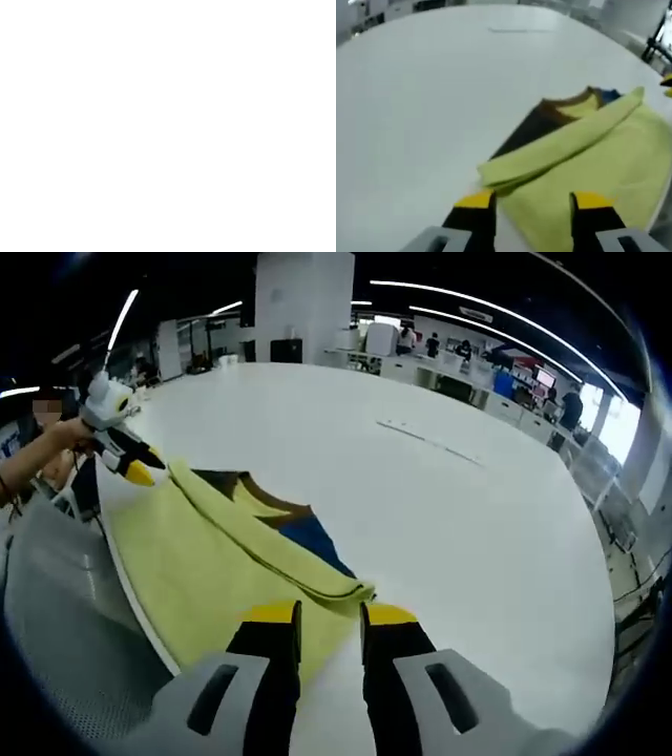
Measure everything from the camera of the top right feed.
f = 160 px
Operator: camera to the spot at pixel (614, 189) distance pls
(Unit: cm) Format: JSON
Robot: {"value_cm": 14.8}
Operator: In this picture, how far from the camera is the tabletop @ (397, 100) (cm)? Format: JSON
Robot: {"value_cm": 21.5}
Operator: Answer this for the image: the yellow garment @ (585, 168) closer to the camera than the spot at pixel (529, 232)? Format: JSON
Robot: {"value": false}
Operator: Which is closest to the camera between the spot at pixel (608, 157) and the spot at pixel (608, 75)? Format: JSON
Robot: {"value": "spot at pixel (608, 157)"}
